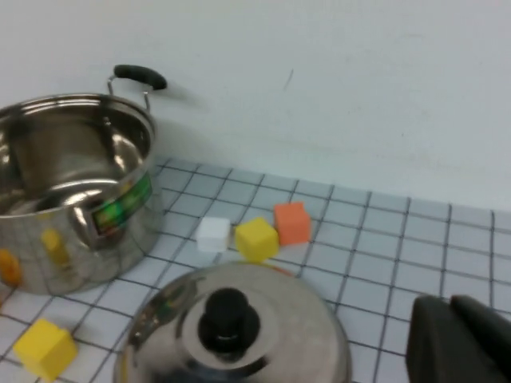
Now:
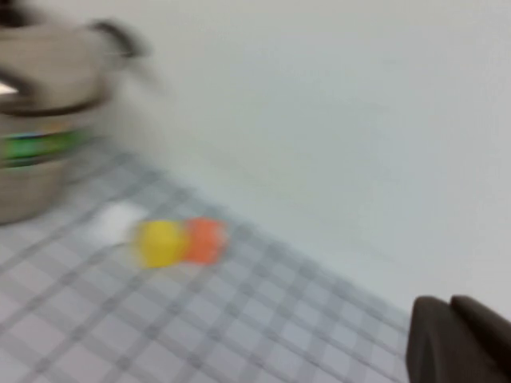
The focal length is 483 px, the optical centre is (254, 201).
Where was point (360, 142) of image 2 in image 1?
[410, 76]
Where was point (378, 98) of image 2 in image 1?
[411, 28]
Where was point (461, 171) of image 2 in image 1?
out of view
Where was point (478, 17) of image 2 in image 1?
out of view
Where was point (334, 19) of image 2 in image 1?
out of view
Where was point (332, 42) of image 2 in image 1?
out of view
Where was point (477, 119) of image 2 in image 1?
out of view
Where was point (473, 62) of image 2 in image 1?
out of view
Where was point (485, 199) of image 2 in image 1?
out of view
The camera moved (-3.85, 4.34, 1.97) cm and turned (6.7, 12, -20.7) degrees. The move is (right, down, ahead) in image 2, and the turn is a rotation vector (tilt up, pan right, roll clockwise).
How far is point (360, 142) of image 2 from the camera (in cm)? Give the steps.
Match in image 1: (410, 76)
Lens distortion: small
Without the rotation = (410, 76) rotated by (-6.7, -12, 20.7) degrees = (326, 180)
Shift in y = 180 − 142 = 38 px
Pixels from centre = 180 − 201 = -21 px
Depth = (focal length × move down − pixels from centre × move ahead) / shift = (483 × 4.34 − (-21) × 1.97) / 38 = (2096.22 − (-41.37)) / 38 = 2137.59 / 38 = 56.3 cm
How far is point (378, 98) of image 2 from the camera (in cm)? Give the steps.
Match in image 1: (411, 28)
Lens distortion: small
Without the rotation = (411, 28) rotated by (-6.7, -12, 20.7) degrees = (341, 139)
Shift in y = 139 − 98 = 41 px
Pixels from centre = 139 − 201 = -62 px
Depth = (focal length × move down − pixels from centre × move ahead) / shift = (483 × 4.34 − (-62) × 1.97) / 41 = (2096.22 − (-122.14)) / 41 = 2218.36 / 41 = 54.1 cm
